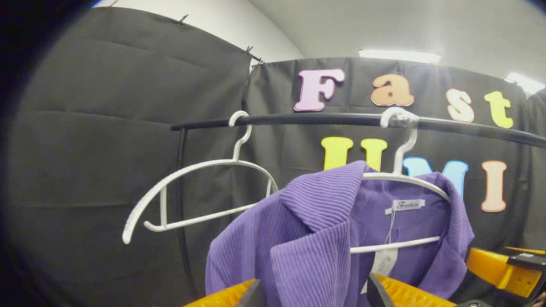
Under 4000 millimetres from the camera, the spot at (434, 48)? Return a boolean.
true
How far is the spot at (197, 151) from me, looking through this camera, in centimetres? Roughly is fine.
approximately 103 centimetres
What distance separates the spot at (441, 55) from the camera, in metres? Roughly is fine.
approximately 1.85 metres
